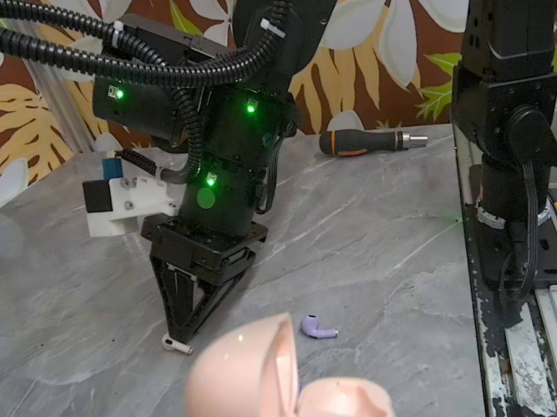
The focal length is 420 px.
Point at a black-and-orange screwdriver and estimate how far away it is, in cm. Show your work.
Position in the image: (337, 141)
Edges: (319, 142), (426, 142)
Apparent size = 426 - 319 = 107 px
Actual size ≈ 15.4 cm
Depth = focal length * actual size / apparent size = 420 * 15.4 / 107 = 60.4 cm
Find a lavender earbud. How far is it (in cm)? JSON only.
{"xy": [312, 329], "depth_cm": 35.4}
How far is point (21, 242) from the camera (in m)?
0.566
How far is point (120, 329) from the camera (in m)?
0.399
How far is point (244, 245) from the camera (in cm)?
33.2
